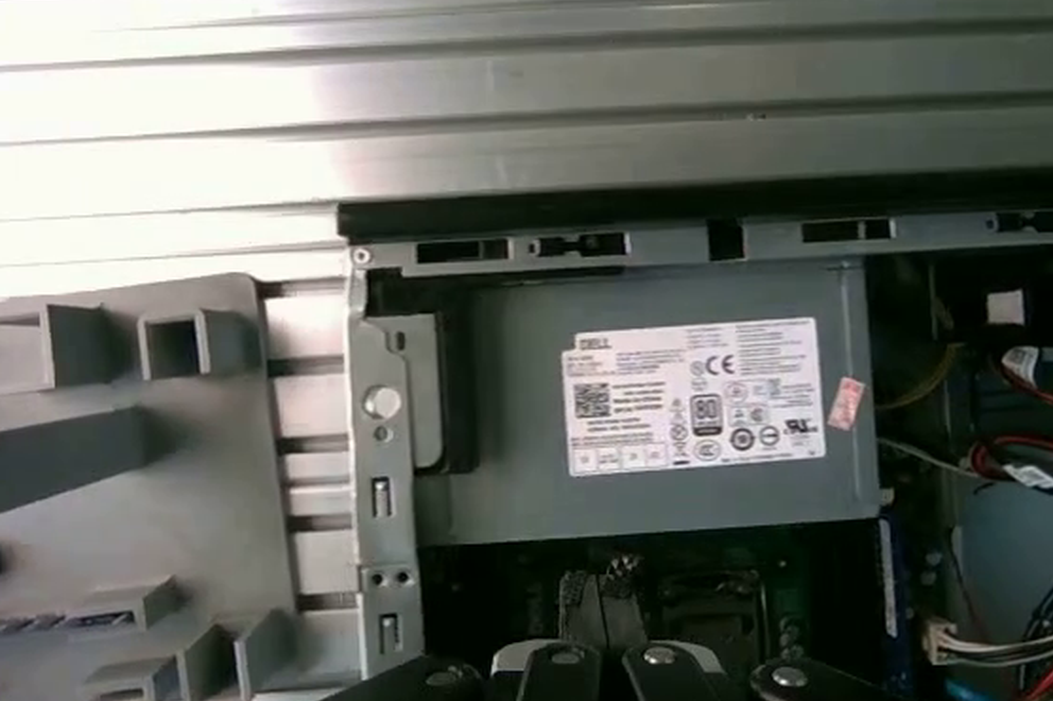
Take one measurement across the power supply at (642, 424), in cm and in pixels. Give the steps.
Real span ≈ 7.9 cm
Edges: (633, 267), (649, 531)
Apparent span = √((649 - 633)² + (531 - 267)²) = 264 px
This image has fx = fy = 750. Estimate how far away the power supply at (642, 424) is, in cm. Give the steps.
Depth = focal length × real span / apparent span = 750 × 7.9 / 264 = 22.4 cm
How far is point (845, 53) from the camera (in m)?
0.387
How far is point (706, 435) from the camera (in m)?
0.224
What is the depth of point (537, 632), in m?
0.360
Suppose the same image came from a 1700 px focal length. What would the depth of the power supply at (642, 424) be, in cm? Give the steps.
Depth = focal length × real span / apparent span = 1700 × 7.9 / 264 = 50.9 cm
